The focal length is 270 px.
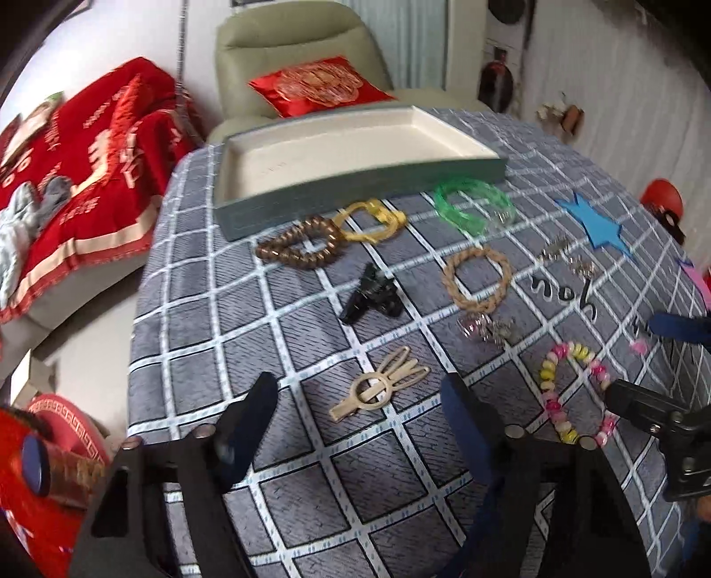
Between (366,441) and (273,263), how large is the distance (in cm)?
13.3

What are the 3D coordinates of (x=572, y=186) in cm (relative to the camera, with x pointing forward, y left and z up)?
(28.0, -30.9, 17.1)

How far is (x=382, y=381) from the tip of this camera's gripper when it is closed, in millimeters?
13

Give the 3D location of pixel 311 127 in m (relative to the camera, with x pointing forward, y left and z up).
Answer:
(0.328, 0.067, 0.251)

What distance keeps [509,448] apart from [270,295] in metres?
0.16

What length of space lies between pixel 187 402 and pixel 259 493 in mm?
66

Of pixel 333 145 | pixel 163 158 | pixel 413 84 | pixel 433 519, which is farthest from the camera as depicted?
pixel 413 84

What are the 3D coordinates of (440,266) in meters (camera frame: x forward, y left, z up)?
(0.182, -0.056, 0.026)

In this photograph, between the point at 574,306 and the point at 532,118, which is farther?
the point at 532,118

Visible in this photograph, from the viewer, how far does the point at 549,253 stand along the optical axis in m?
0.19

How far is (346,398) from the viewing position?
12.9cm

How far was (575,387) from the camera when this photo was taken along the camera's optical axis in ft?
0.41

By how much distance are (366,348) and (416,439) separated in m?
0.06

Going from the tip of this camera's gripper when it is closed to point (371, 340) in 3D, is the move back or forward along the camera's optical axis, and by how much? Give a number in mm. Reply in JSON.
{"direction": "forward", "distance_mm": 21}

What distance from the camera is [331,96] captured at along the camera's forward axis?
2.357 ft

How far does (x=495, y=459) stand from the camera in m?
0.06

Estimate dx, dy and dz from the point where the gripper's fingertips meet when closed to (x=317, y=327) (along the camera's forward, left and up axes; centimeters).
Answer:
(2.6, 2.4, 2.1)

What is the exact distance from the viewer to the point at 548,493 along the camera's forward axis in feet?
0.30

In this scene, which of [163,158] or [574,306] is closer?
[574,306]

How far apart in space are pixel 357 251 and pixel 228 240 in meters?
0.11

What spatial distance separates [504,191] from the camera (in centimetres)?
24.8

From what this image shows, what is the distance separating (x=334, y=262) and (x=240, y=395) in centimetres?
10.6

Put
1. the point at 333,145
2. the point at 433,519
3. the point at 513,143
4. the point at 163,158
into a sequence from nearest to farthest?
the point at 433,519, the point at 333,145, the point at 513,143, the point at 163,158

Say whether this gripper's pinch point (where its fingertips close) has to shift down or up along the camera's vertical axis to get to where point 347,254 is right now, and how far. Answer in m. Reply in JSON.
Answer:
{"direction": "up", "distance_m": 0.070}

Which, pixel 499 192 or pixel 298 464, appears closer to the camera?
pixel 298 464

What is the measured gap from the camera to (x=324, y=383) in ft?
0.45

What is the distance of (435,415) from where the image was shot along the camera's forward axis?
0.408 ft
